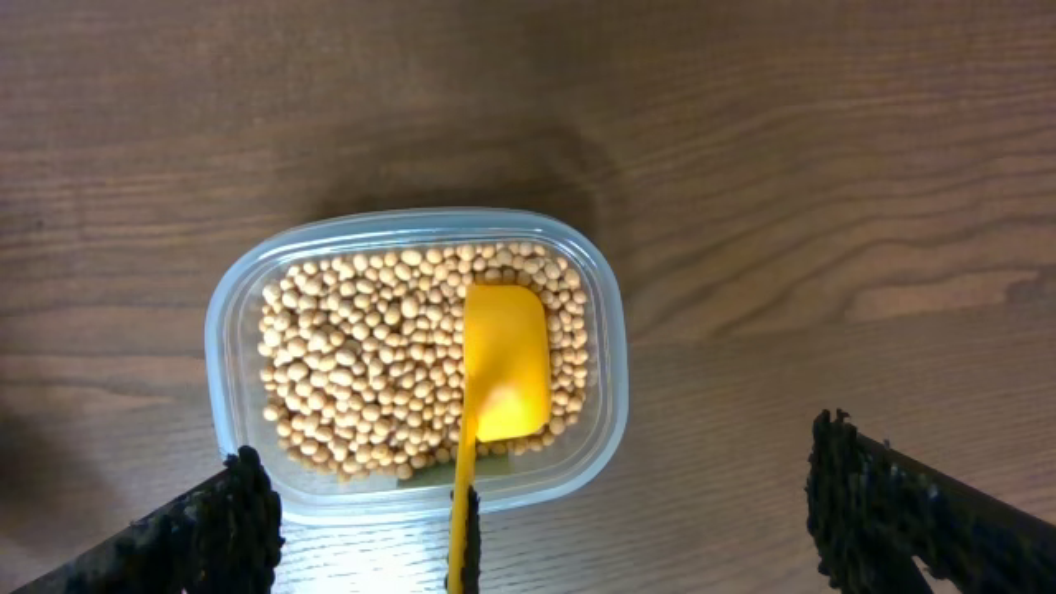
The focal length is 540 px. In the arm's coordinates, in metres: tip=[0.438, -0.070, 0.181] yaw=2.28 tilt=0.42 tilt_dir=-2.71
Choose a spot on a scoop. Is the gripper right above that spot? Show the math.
Scoop: at (504, 335)
Where the gripper would land: (487, 377)
Gap right in the picture ≈ 0.007 m
Gap up in the picture ≈ 0.016 m
Picture right, in the arm's axes = (cos(yaw), sin(yaw)) = (cos(2.28), sin(2.28)) = (-0.651, 0.759)
Picture up, in the arm's axes = (-sin(yaw), cos(yaw)) = (-0.759, -0.651)
Move = gap right * picture right + gap up * picture up = 0.007 * (-0.651, 0.759) + 0.016 * (-0.759, -0.651) = (-0.017, -0.005) m
New position = tip + move = (0.438, -0.070) + (-0.017, -0.005) = (0.421, -0.075) m
Distance to move = sqrt((-0.017)^2 + (-0.005)^2) = 0.018 m
Lined up (within 0.02 m)? 0.018 < 0.02, so yes
